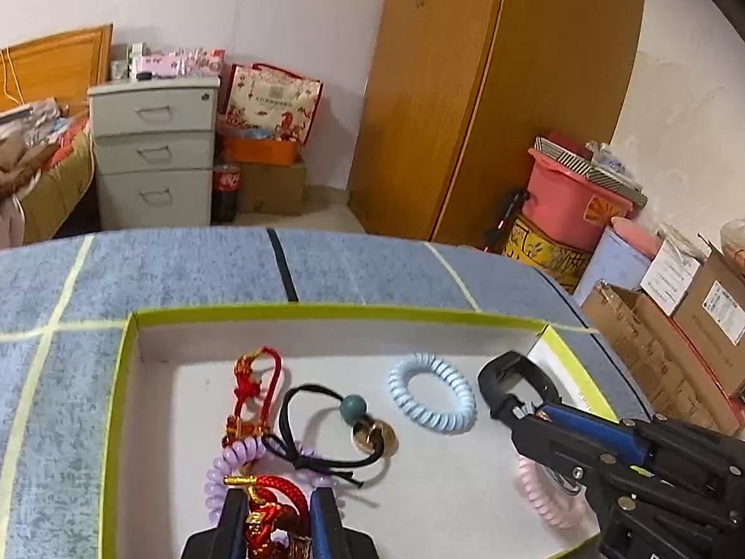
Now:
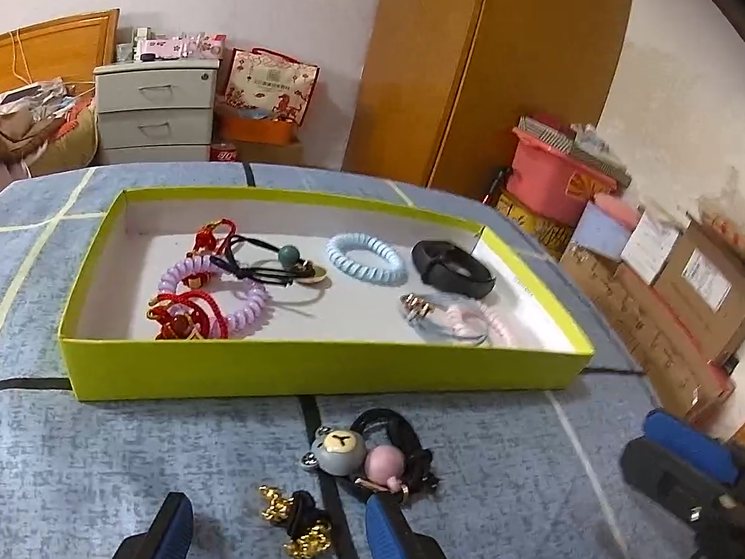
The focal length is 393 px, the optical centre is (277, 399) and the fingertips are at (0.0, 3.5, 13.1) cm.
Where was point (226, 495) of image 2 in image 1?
out of view
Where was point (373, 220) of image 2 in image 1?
[433, 330]
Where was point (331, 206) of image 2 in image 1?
[387, 319]
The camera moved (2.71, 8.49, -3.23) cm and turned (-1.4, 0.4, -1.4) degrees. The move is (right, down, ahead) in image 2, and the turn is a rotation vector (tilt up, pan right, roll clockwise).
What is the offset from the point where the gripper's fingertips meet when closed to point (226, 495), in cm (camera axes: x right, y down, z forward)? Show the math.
Same point in image 1: out of view, so can't triangulate
Depth ≈ 13.3 cm
Right of the camera = (x - centre x) · depth / focal length = (226 - 277) · 13.3 / 393 = -1.7 cm
Down from the camera = (y - centre y) · depth / focal length = (495 - 399) · 13.3 / 393 = 3.2 cm
Offset = (right, down, depth) - fingertips = (-1.7, 3.2, 13.3) - (0.0, 3.5, 13.1) = (-1.7, -0.3, 0.2) cm
Between the fingers? yes
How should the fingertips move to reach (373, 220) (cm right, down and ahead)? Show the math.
Same point in image 1: (433, 330)
Lens distortion: too large to triangulate
Depth ≈ 25.5 cm
Right of the camera ≈ 6.9 cm
Down from the camera ≈ -12.9 cm
Offset = (right, down, depth) - fingertips = (6.9, -12.9, 25.5) - (0.0, 3.5, 13.1) = (6.9, -16.4, 12.4) cm
Between the fingers? no
